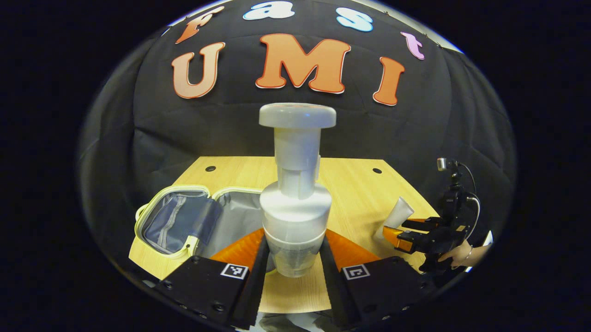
distance the white pump bottle at 295,203 and the small yellow suitcase at 177,216
(A) 0.485 metres (B) 0.320 metres
(A)
Need the farther of the white pump bottle at 295,203 and the small yellow suitcase at 177,216 from the camera.
(A) the white pump bottle (B) the small yellow suitcase
(B)
I need the actual distance from pixel 343,254 to pixel 322,65, not the on-screen one.
(A) 0.416 metres (B) 1.064 metres (C) 0.666 metres
(C)
Which one is deeper in the image, pixel 310,183 or pixel 392,142?
(A) pixel 392,142 (B) pixel 310,183
(A)
